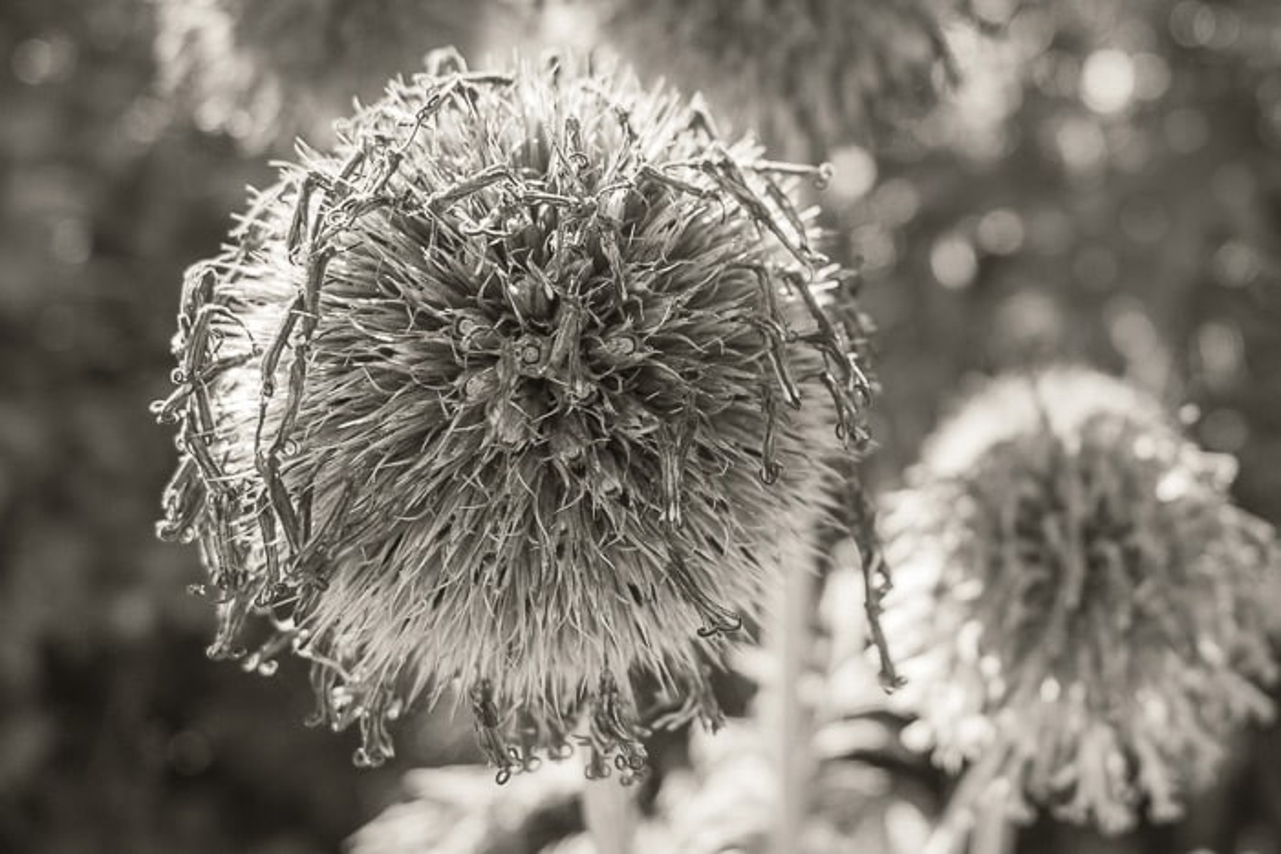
Input: Judging by the image, how wide do you think the dried seed pod located at (515, 405) is in centimeters? Reply in plain English.
Output: To grasp the dried seed pod located at (515, 405), the gripper must open about 4.5 cm.
Input: please estimate depth for the dried seed pod located at (515, 405)
Use centimeters. Reply in plain English.
Output: Relative to the camera, the dried seed pod located at (515, 405) sits at a depth of 13.9 cm.
